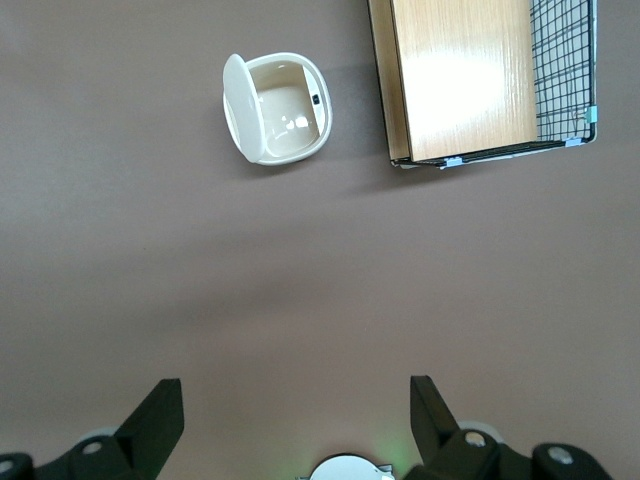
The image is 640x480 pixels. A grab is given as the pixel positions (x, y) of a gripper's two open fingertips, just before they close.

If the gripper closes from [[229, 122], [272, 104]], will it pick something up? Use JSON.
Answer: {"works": true}

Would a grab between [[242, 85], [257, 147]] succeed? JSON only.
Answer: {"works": false, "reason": "too_narrow"}

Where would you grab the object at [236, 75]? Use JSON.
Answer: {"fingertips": [[221, 127], [278, 106]]}

